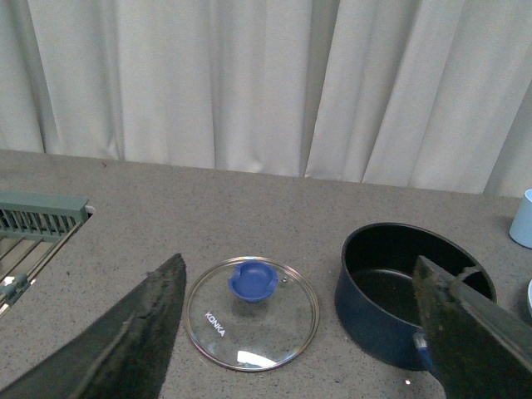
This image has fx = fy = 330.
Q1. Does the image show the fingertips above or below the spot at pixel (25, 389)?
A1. above

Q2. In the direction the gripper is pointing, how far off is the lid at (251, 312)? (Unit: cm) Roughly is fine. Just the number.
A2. 22

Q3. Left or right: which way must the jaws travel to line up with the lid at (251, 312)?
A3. left

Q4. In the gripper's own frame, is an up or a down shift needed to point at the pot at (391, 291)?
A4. down

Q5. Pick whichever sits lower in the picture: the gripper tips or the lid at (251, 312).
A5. the lid at (251, 312)

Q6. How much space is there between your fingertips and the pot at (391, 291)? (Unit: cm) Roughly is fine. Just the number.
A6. 41

